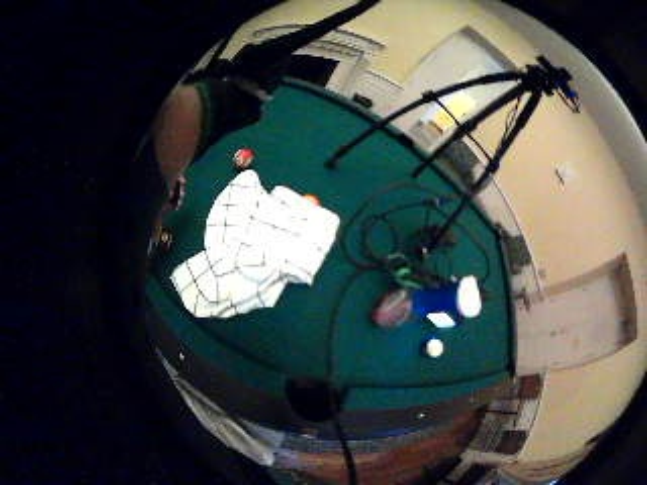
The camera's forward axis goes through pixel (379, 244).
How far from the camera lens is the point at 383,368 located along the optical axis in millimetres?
333

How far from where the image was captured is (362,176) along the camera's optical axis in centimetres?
57.0

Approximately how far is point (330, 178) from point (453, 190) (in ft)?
2.776

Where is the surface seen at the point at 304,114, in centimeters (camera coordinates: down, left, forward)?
(-60.8, 34.9, 55.8)

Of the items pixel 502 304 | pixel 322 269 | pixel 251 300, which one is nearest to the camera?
pixel 251 300

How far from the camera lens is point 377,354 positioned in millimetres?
344

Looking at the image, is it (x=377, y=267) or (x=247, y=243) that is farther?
(x=377, y=267)

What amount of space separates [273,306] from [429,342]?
39.3 cm

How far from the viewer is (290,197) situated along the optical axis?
0.352 metres

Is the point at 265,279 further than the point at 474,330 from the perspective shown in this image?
No

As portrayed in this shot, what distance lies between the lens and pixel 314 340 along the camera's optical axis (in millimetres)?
292

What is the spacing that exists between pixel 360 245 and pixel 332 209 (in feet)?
0.429

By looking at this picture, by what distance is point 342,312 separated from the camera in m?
0.351

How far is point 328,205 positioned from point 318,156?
21.3 centimetres

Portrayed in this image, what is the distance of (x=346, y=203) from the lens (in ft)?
1.586

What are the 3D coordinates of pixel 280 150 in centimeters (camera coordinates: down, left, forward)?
(-31.1, 32.8, 42.5)

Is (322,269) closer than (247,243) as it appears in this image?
No

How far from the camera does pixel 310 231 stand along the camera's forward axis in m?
0.330

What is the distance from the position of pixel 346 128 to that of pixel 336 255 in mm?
648

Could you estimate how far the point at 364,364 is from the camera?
1.045 feet

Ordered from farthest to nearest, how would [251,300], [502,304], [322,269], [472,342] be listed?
[502,304]
[472,342]
[322,269]
[251,300]

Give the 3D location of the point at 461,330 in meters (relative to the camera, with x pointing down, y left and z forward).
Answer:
(0.328, -0.316, 0.526)

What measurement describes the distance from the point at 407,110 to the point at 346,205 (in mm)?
320
